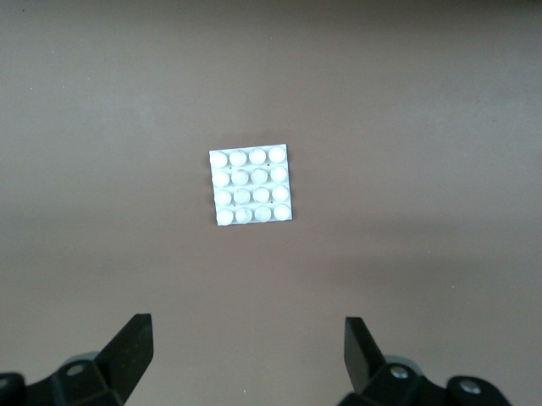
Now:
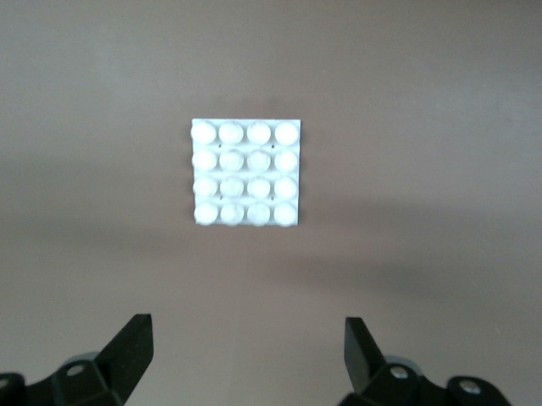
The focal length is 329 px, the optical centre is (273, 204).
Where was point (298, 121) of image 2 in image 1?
[284, 145]
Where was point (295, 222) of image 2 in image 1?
[290, 217]
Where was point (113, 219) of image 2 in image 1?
[156, 229]
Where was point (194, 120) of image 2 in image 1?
[210, 151]
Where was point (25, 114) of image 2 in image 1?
[90, 159]
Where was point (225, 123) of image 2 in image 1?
[233, 152]
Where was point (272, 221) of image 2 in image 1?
[273, 218]
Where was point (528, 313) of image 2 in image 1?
[473, 270]
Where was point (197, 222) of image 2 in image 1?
[219, 224]
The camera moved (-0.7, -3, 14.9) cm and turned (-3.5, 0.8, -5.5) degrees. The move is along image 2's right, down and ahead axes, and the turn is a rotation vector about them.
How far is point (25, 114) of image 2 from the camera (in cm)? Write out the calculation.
In image 1: (90, 159)
Lens distortion: small
With the camera's turn undone = (90, 159) rotated by (3.5, -0.8, 5.5) degrees = (88, 120)
Parallax in x = 88 - 25 = 63 px
Pixels from centre = 88 - 273 = -185 px
Depth = (focal length · move right - pixels from centre · move ahead) / parallax = (329 · (-0.7) - (-185) · 14.9) / 63 = (-230.3 - (-2756.5)) / 63 = 2526.2 / 63 = 40.1 cm
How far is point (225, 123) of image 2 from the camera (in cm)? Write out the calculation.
In image 1: (233, 152)
Lens distortion: small
With the camera's turn undone = (233, 152) rotated by (3.5, -0.8, 5.5) degrees = (234, 127)
Parallax in x = 234 - 225 = 9 px, too small to triangulate
Depth ≈ 37.0 cm
